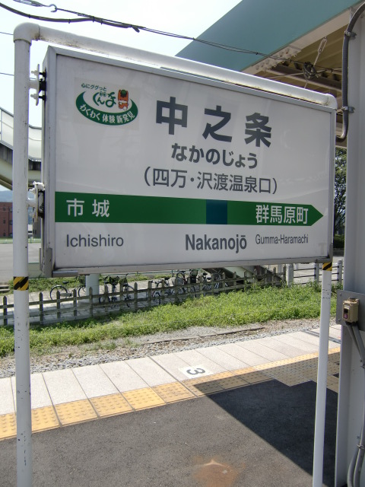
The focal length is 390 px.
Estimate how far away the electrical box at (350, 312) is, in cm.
229.0
